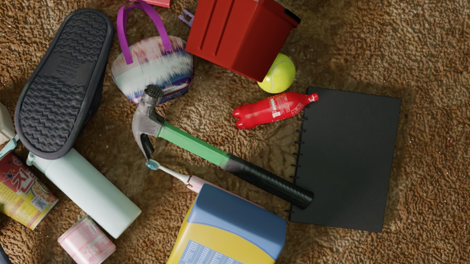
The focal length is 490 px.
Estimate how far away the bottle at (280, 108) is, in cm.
81.7
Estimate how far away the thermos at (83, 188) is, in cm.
82.0
